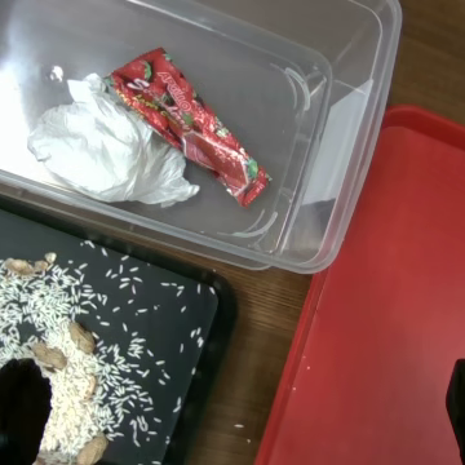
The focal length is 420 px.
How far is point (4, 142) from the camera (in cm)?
30.9
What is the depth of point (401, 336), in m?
0.349
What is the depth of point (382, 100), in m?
0.251
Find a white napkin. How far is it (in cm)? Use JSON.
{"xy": [107, 155], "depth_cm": 27.8}
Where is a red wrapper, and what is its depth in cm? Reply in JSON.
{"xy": [190, 123], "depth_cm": 31.8}
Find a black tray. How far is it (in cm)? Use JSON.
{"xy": [159, 310], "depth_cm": 31.7}
